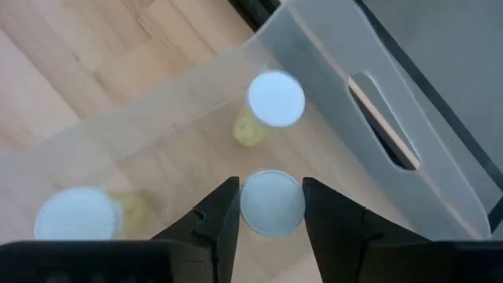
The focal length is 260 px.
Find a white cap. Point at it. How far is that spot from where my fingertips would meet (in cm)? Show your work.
Where the fingertips would meet: at (274, 186), depth ~ 10.9 cm
White cap: at (277, 101), depth ~ 11.5 cm
Ahead = object depth - fingertip depth = 11.5 - 10.9 = 0.6 cm
Right of the fingertips ~ 0.2 cm
Down from the fingertips ~ -3.7 cm
Total distance = sqrt(ahead**2 + right**2 + down**2) = sqrt(0.6**2 + 0.2**2 + (-3.7)**2) = 3.8 cm
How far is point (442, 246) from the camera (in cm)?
3.9
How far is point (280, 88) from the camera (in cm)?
11.6
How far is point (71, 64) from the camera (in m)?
0.16
